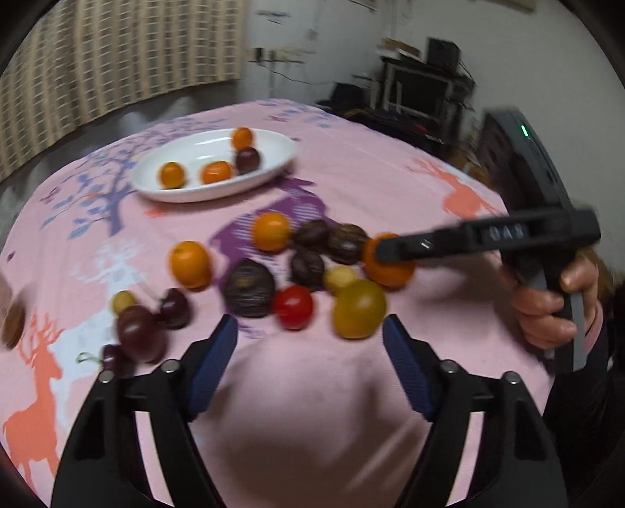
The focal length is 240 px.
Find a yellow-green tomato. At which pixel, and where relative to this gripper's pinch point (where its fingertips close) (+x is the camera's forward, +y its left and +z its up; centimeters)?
[359,308], offset (1.5, -3.2, 0.3)

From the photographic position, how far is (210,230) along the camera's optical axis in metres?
0.23

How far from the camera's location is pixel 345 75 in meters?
1.21

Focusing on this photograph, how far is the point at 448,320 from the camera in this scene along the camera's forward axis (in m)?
0.17

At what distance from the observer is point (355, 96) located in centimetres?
110.8

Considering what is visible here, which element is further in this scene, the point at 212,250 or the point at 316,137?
the point at 316,137

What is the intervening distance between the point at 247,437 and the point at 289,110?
29.76 inches

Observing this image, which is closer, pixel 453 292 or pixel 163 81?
pixel 453 292

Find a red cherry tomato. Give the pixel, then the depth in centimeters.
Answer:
(292, 306), 15.2 centimeters

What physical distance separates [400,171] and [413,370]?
0.35m

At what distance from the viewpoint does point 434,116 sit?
1.01 m

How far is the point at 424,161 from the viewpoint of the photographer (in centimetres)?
39.9

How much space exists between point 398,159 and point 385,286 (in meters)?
0.30

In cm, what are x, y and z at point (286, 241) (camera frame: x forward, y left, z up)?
(20.7, 2.0, 1.4)

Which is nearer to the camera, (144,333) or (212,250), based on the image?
(144,333)

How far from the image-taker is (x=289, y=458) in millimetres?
100

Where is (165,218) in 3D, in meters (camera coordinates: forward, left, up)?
(0.241, 0.167, 0.045)

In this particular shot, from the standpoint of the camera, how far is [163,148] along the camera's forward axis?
0.34m

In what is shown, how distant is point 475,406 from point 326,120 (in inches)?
24.43
